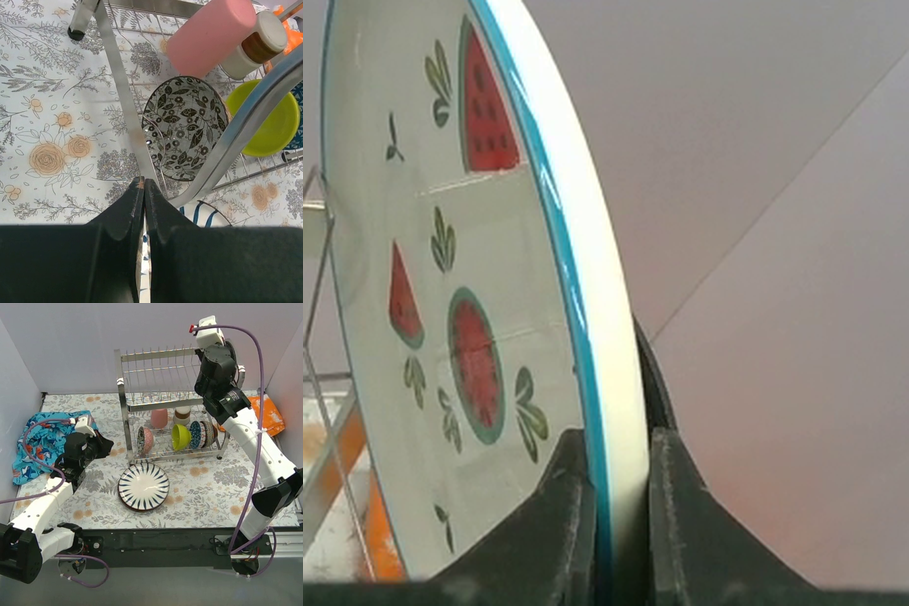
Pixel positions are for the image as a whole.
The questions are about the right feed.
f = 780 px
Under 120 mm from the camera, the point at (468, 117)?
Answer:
Nope.
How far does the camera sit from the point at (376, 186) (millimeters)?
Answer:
245 mm.
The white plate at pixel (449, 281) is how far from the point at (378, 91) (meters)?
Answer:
0.060 m.
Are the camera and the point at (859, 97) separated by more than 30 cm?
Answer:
Yep.
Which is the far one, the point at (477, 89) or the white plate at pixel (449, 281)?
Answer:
The white plate at pixel (449, 281).
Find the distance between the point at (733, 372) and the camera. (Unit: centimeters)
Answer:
67.2 cm.
